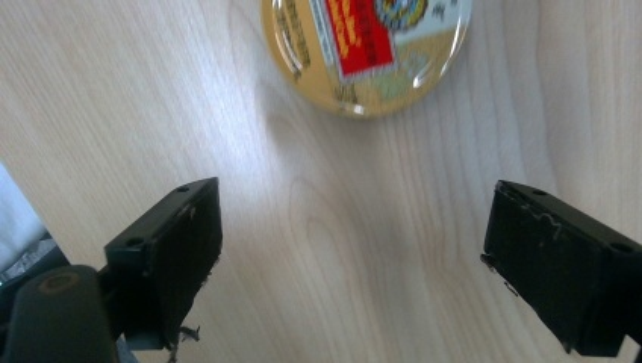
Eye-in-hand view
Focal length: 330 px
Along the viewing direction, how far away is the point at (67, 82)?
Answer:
5.4 inches
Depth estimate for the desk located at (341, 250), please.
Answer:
6.4 inches
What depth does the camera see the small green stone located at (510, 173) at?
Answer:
This photo doesn't show any small green stone.
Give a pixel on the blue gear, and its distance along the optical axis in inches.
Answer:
I don't see any blue gear in this image.
